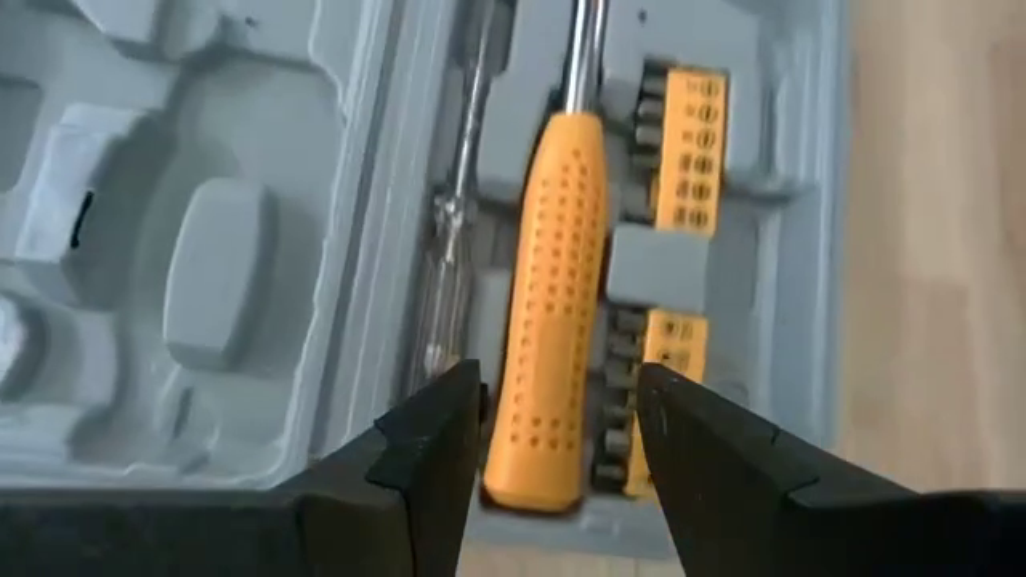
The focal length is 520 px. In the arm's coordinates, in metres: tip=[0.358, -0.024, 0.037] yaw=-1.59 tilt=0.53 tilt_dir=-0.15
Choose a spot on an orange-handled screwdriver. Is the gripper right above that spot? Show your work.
Orange-handled screwdriver: at (545, 305)
Where the gripper would land: (550, 384)
Gap right in the image ≈ 0.000 m
Gap up in the image ≈ 0.021 m
Image right, in the arm's axes = (cos(yaw), sin(yaw)) = (cos(-1.59), sin(-1.59)) = (-0.019, -1.000)
Image up, in the arm's axes = (-sin(yaw), cos(yaw)) = (1.000, -0.019)
Move = gap right × image right + gap up × image up = 0.000 × (-0.019, -1.000) + 0.021 × (1.000, -0.019) = (0.021, 0.000) m
Target = tip + move = (0.358, -0.024) + (0.021, 0.000) = (0.379, -0.024) m
Distance to move = √(0.021² + 0.000²) = 0.021 m
Lined up (within 0.02 m)? 0.021 ≥ 0.02, so no
